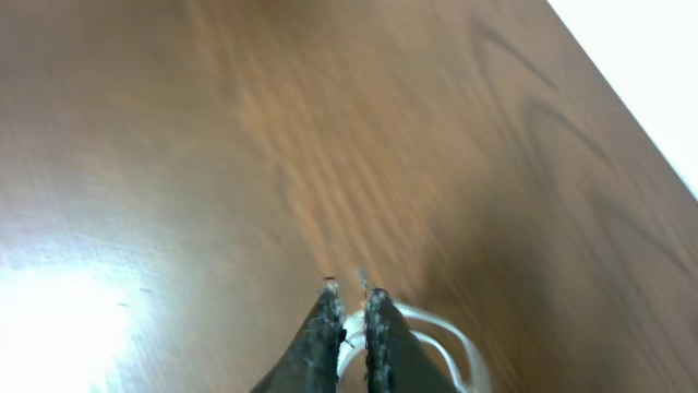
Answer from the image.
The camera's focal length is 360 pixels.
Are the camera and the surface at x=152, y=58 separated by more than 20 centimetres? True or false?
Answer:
True.
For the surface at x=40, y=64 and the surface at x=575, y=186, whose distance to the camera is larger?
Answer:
surface at x=575, y=186
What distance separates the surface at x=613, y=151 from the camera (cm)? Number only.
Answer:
33.7
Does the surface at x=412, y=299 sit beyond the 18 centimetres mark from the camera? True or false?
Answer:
True.
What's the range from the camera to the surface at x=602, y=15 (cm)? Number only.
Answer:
33.5
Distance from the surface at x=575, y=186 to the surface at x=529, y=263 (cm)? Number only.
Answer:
9.1
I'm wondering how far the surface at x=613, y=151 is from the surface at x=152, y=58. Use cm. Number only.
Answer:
41.6
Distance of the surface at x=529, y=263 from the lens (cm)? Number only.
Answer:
28.8
